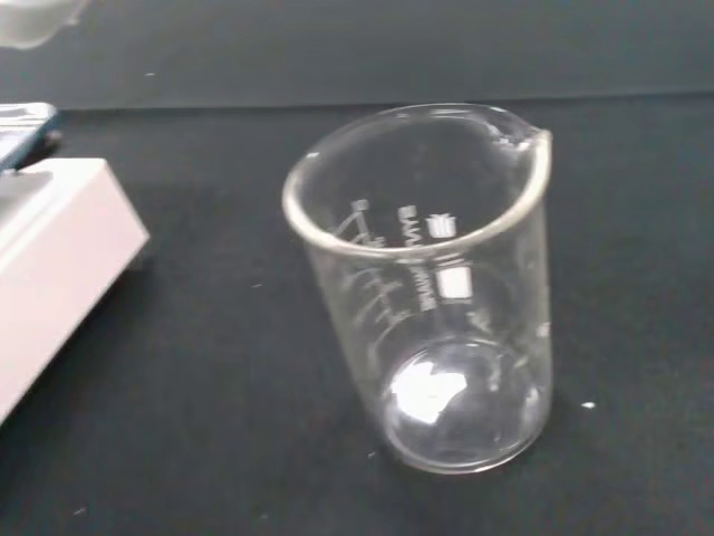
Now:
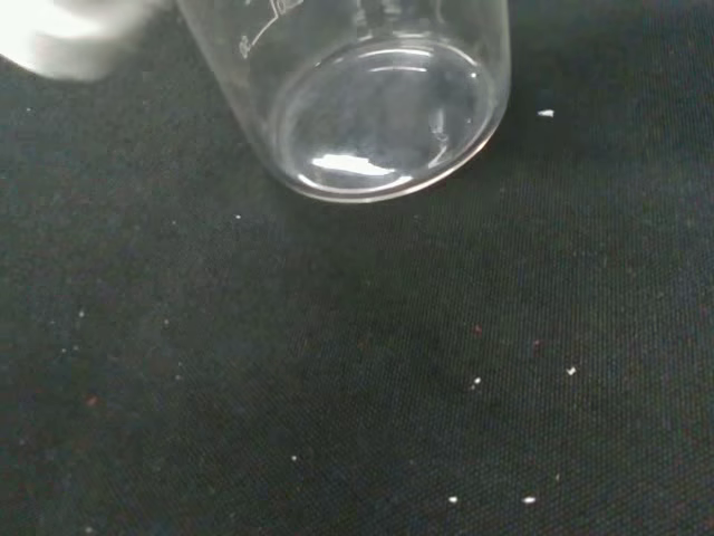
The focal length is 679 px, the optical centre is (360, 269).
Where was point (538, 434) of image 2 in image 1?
out of view
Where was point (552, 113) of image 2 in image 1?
[592, 405]
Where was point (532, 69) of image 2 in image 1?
[576, 366]
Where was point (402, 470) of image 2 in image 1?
out of view
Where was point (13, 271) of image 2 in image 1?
[205, 477]
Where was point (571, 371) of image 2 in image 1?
out of view
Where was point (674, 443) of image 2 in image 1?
out of view
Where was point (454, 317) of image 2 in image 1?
out of view
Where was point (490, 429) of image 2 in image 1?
out of view
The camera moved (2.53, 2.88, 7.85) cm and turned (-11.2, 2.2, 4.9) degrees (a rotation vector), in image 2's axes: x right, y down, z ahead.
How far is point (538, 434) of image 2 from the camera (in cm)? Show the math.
Match in image 1: out of view, so can't triangulate
Depth ≈ 11.4 cm
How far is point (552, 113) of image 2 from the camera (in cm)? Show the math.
Match in image 1: (592, 405)
Lens distortion: small
Corrected for the turn = (592, 405) rotated by (11.2, -2.2, -4.9) degrees = (564, 251)
Shift in y = 251 - 113 = 138 px
Pixels from centre = 251 - 269 = -18 px
Depth = (focal length * move down - pixels from centre * move ahead) / shift = (679 * 2.88 - (-18) * 7.85) / 138 = (1955.52 - (-141.3)) / 138 = 2096.82 / 138 = 15.2 cm
